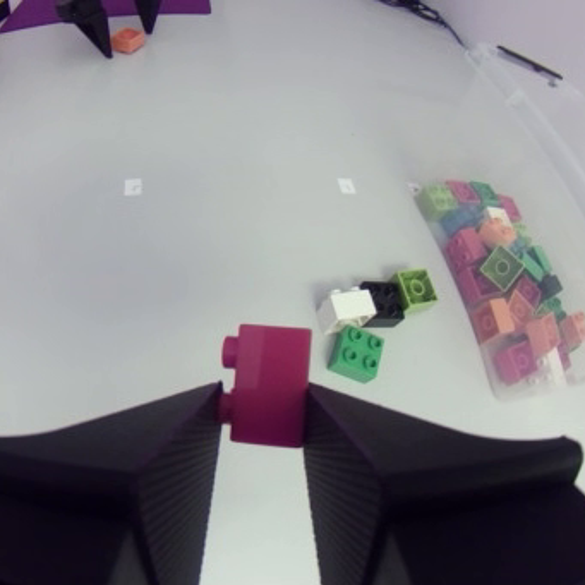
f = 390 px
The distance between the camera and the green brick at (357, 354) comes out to 26 centimetres.
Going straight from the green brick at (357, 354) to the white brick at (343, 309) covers 3 centimetres.
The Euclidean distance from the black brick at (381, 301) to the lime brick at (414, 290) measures 4 centimetres.
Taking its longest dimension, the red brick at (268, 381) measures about 3 centimetres.
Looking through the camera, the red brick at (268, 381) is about 10 centimetres away.
